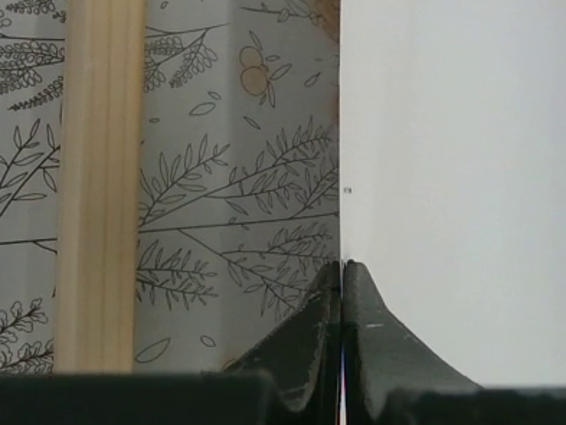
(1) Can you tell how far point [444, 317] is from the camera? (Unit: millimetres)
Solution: roughly 244 mm
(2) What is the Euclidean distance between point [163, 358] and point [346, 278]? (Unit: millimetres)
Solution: roughly 76 mm
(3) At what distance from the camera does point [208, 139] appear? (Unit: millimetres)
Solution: roughly 184 mm
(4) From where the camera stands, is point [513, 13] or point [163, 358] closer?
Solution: point [163, 358]
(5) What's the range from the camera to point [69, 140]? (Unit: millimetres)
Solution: roughly 150 mm
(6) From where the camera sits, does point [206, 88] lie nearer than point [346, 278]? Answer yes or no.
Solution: no
